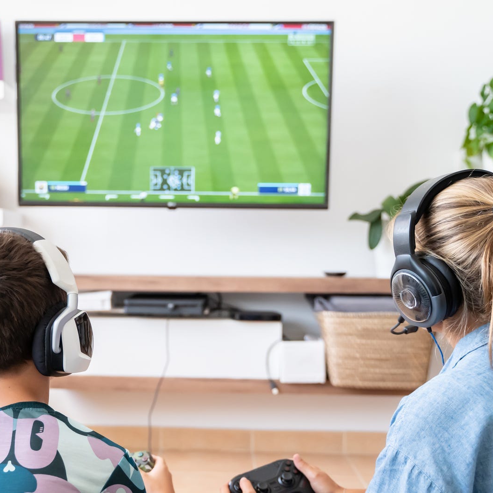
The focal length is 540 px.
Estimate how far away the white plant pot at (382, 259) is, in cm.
219.5
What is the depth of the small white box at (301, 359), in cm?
209.6
